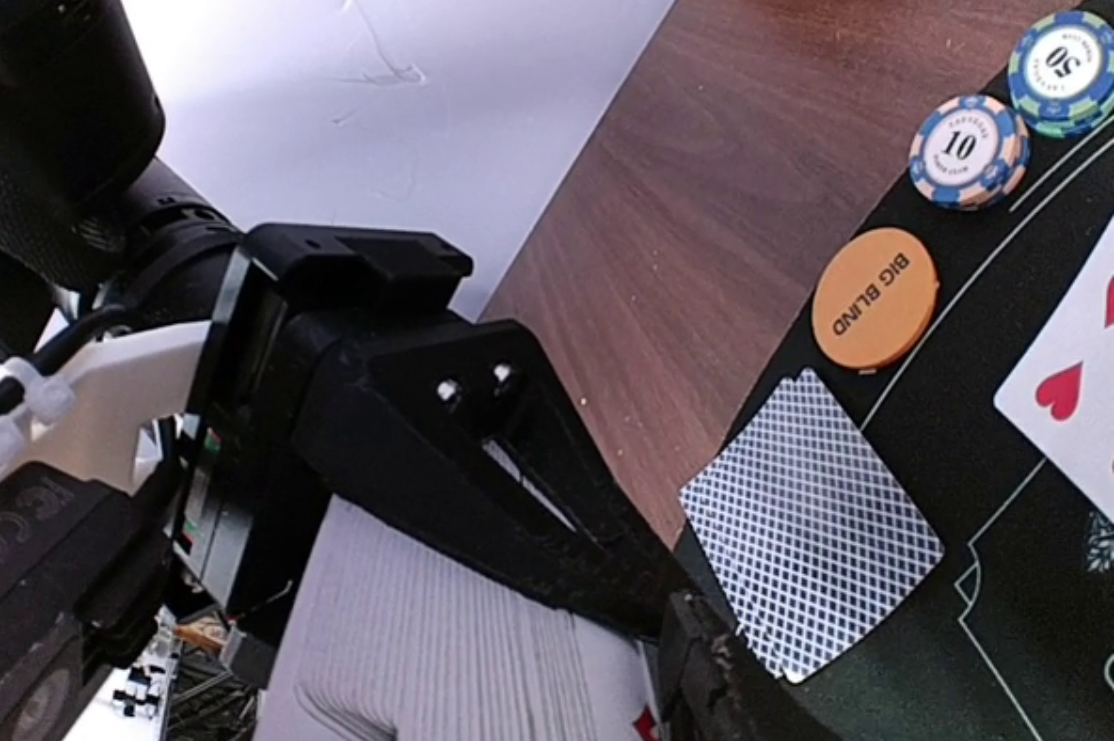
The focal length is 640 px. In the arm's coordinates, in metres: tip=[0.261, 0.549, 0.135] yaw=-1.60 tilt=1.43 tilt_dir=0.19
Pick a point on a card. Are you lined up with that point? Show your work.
Card: pixel (815, 538)
Spot straight below the gripper: (531, 631)
Offset right in the picture ~ -0.008 m (as if seen from straight overhead; perspective puts the point's pixel right of the landing spot)
Offset up in the picture ~ 0.049 m
Picture right, in the arm's axes = (cos(yaw), sin(yaw)) = (cos(-1.60), sin(-1.60)) = (-0.029, -1.000)
Picture up, in the arm's axes = (-sin(yaw), cos(yaw)) = (1.000, -0.029)
Move = offset right * picture right + offset up * picture up = -0.008 * (-0.029, -1.000) + 0.049 * (1.000, -0.029) = (0.049, 0.007) m
Target = tip + move = (0.261, 0.549) + (0.049, 0.007) = (0.310, 0.556) m
Length of the move = sqrt(0.049**2 + 0.007**2) = 0.049 m
Lined up (within 0.02 m)? 0.049 >= 0.02, so no
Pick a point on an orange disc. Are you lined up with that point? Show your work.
Orange disc: pixel (877, 290)
Spot straight below the gripper: (531, 631)
Offset right in the picture ~ 0.048 m
Offset up in the picture ~ 0.105 m
Picture right, in the arm's axes = (cos(yaw), sin(yaw)) = (cos(-1.60), sin(-1.60)) = (-0.029, -1.000)
Picture up, in the arm's axes = (-sin(yaw), cos(yaw)) = (1.000, -0.029)
Move = offset right * picture right + offset up * picture up = 0.048 * (-0.029, -1.000) + 0.105 * (1.000, -0.029) = (0.104, -0.051) m
Target = tip + move = (0.261, 0.549) + (0.104, -0.051) = (0.365, 0.498) m
Length of the move = sqrt(0.104**2 + (-0.051)**2) = 0.116 m
Lined up (within 0.02 m)? 0.116 >= 0.02, so no
